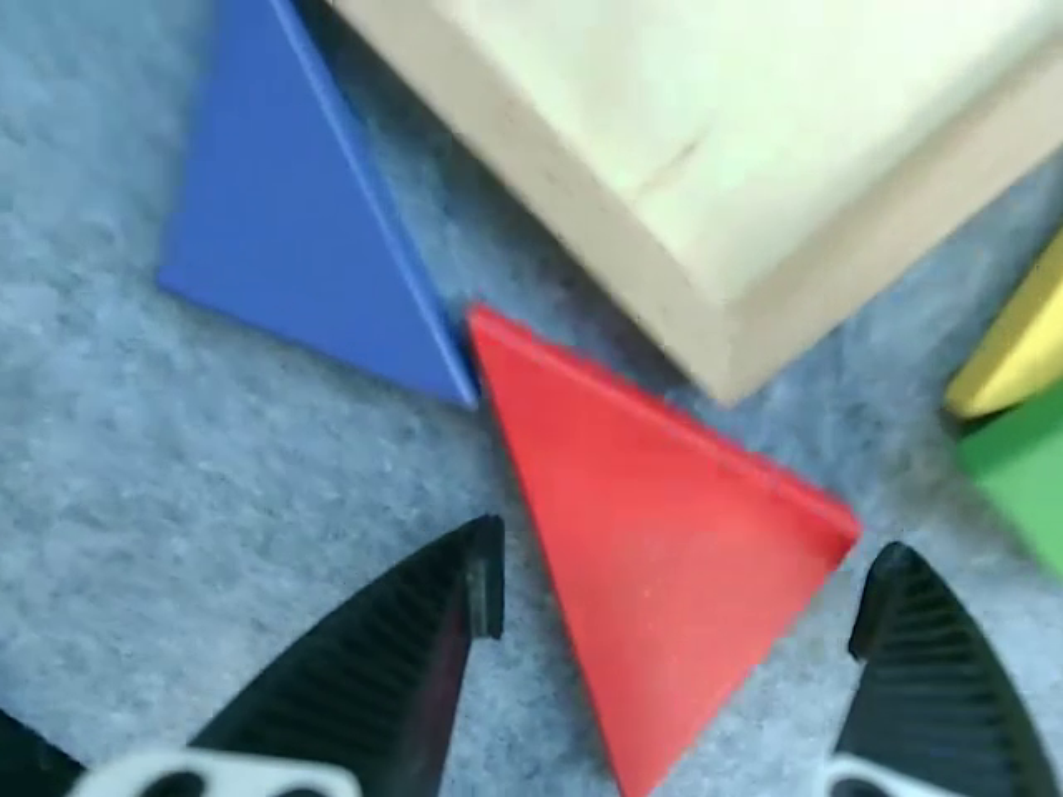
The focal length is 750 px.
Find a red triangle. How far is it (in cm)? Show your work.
Pixel: (688, 548)
Edge pixels: (545, 556), (791, 475)
Size in the image = sqrt((791 - 545)^2 + (556 - 475)^2) = 259 px
Real size ≈ 3.9 cm
Depth = focal length * real size / size in the image = 750 * 3.9 / 259 = 11.3 cm
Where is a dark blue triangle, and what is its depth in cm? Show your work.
Pixel: (286, 239)
Edge pixels: (163, 286), (384, 187)
Size in the image = sqrt((384 - 163)^2 + (286 - 187)^2) = 242 px
Real size ≈ 3.2 cm
Depth = focal length * real size / size in the image = 750 * 3.2 / 242 = 9.9 cm
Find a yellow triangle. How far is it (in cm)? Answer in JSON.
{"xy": [1017, 361], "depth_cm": 10.1}
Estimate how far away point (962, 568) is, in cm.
12.2
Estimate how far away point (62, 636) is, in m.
0.13
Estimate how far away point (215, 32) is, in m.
0.09
